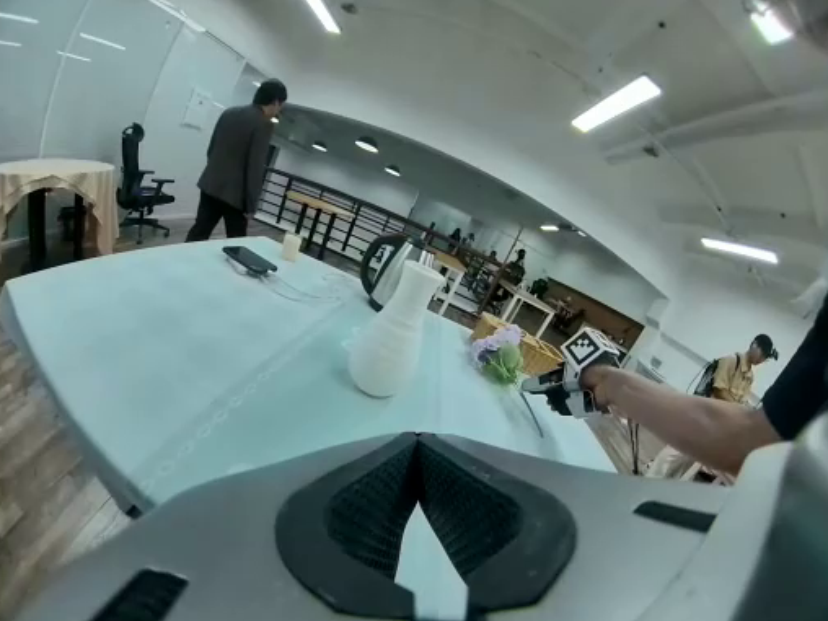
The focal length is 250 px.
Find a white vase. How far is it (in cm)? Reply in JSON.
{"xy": [385, 349], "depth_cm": 32.1}
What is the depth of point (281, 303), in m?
0.47
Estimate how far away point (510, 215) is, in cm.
432.8
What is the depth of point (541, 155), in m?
2.91
